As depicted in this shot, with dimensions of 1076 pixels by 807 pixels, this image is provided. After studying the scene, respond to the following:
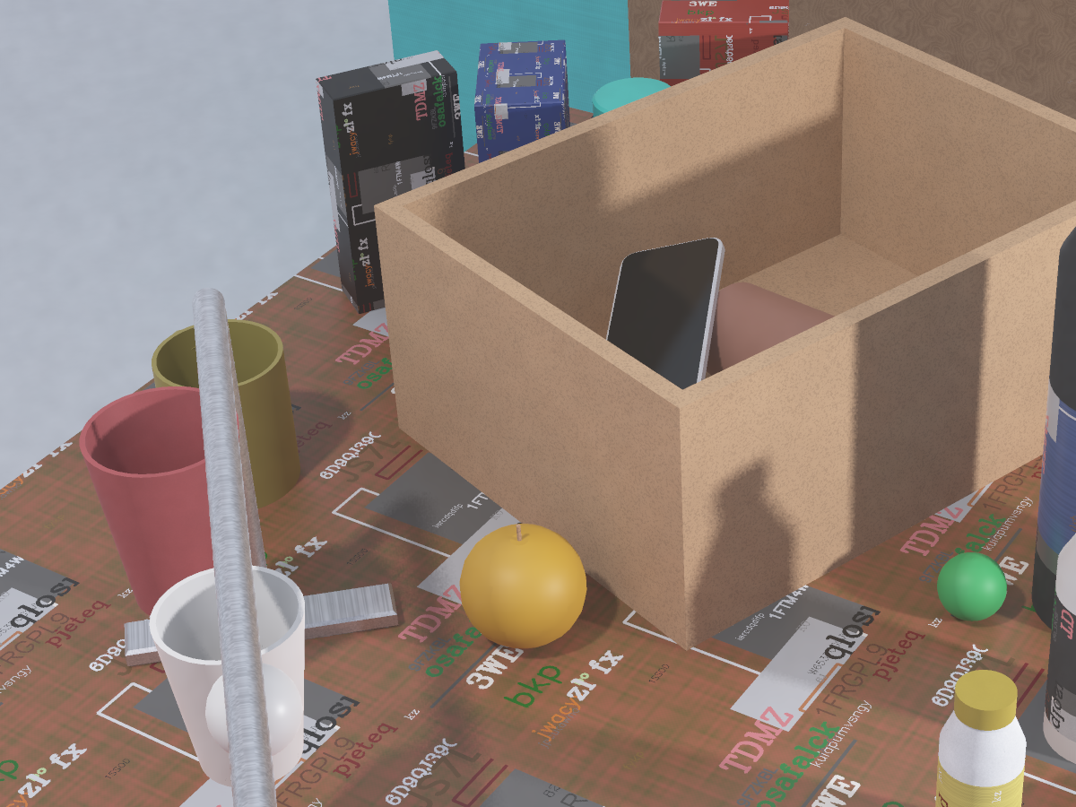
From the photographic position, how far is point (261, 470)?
56.95 inches

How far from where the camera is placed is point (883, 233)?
65.14 inches

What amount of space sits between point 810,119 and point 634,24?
44.2 cm

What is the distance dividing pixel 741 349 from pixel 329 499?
0.280 meters

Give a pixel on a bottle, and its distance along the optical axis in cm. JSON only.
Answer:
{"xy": [982, 745], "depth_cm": 111.5}

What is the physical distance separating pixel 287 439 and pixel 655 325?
0.815 feet

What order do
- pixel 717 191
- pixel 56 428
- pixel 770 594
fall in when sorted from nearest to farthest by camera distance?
pixel 770 594 < pixel 717 191 < pixel 56 428

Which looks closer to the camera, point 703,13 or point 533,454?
point 533,454

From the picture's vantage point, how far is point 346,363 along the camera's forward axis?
1595mm

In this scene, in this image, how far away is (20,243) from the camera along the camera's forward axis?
9.821 ft

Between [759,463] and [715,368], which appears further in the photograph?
[715,368]

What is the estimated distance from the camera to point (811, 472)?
132.1 centimetres

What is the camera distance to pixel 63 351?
276.6cm

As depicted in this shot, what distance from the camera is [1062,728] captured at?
1221mm

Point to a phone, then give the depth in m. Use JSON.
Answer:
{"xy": [669, 308], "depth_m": 1.489}

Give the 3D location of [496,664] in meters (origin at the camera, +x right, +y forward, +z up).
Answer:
(-0.024, 1.321, -0.151)

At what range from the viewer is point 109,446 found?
48.81 inches

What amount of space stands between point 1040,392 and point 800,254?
29.5cm

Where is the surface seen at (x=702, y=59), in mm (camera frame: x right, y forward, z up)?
(117, 1625, 245)
